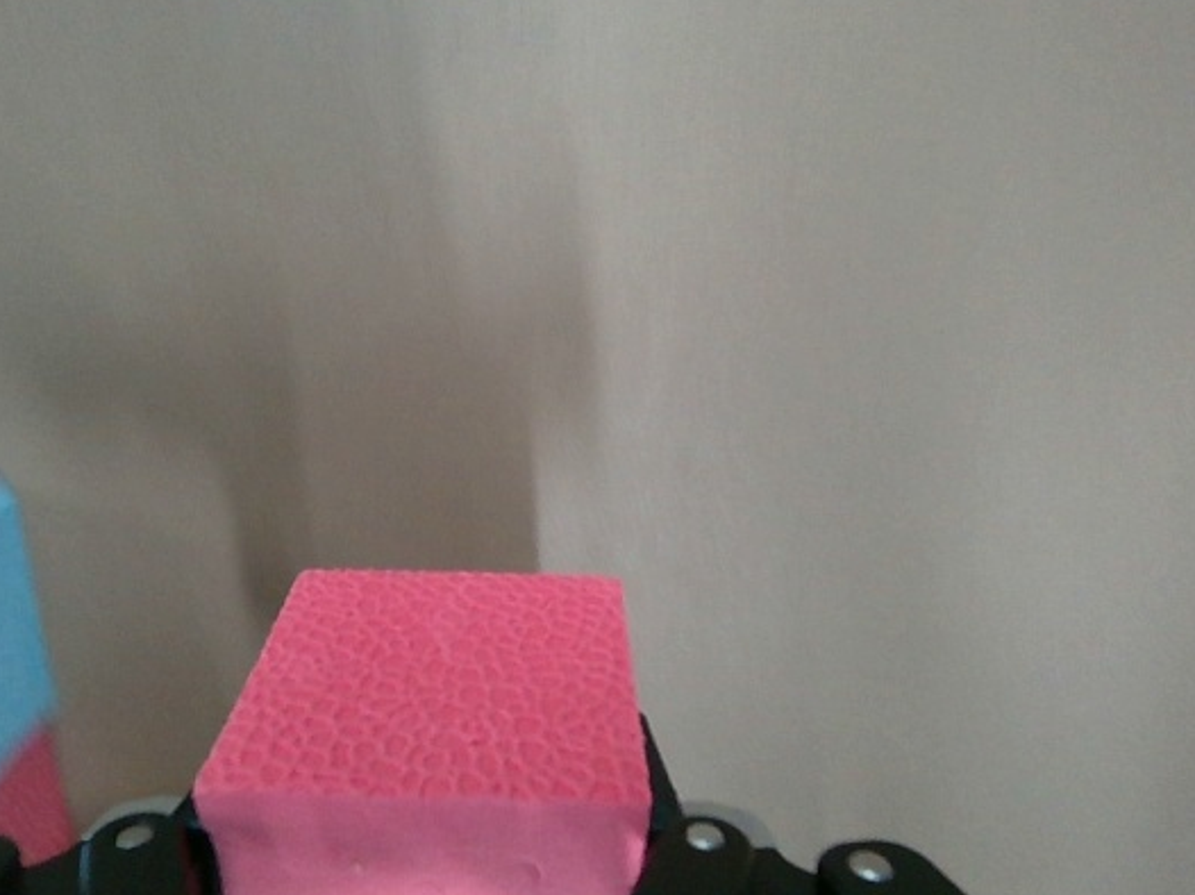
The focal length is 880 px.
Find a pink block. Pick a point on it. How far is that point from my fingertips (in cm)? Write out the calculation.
Where the fingertips would meet: pixel (447, 785), depth: about 16.4 cm
Pink block: pixel (421, 793), depth: about 10.9 cm
Ahead = object depth - fingertip depth = 10.9 - 16.4 = -5.5 cm
Right of the fingertips: about 0.0 cm
Down from the fingertips: about -2.0 cm
Distance = sqrt(ahead^2 + right^2 + down^2) = sqrt((-5.5)^2 + 0.0^2 + (-2.0)^2) = 5.9 cm
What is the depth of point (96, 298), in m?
0.20
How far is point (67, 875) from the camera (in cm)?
11.3
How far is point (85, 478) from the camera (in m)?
0.21
